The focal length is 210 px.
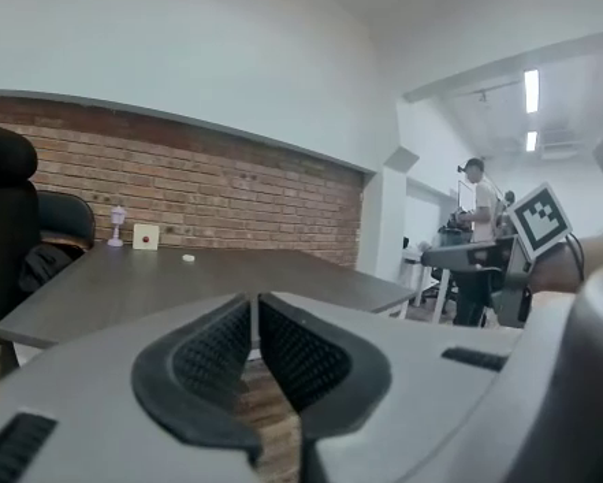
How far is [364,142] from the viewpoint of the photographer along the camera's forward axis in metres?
1.586

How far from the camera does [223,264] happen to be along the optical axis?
84.6cm

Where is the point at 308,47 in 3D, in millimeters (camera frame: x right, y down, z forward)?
(131, -1411, 1125)

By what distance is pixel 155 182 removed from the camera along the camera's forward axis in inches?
32.96

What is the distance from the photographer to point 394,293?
2.625 feet

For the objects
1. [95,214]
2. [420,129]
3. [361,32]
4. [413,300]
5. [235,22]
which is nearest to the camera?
[95,214]

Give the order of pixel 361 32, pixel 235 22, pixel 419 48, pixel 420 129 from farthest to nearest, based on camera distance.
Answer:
pixel 420 129 > pixel 361 32 > pixel 419 48 > pixel 235 22

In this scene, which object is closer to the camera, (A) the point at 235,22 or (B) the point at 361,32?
(A) the point at 235,22

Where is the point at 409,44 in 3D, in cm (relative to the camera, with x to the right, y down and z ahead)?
(118.6, -178.3, 138.8)

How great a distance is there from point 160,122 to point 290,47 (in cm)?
104.3

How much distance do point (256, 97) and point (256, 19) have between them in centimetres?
63.9

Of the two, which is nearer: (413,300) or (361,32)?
(361,32)

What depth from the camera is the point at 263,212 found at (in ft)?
4.130

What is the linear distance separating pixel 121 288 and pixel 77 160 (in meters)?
0.782

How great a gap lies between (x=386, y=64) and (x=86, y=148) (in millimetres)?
2586

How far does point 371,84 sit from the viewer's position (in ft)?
5.280

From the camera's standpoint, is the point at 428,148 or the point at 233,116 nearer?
the point at 233,116

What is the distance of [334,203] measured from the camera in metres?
1.639

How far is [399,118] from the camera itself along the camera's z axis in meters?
1.535

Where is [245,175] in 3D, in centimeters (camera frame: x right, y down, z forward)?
(-32.7, -38.7, 114.4)

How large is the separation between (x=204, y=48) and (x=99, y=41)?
57.6 cm

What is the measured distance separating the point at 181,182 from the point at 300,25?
1509mm

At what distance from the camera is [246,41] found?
845mm
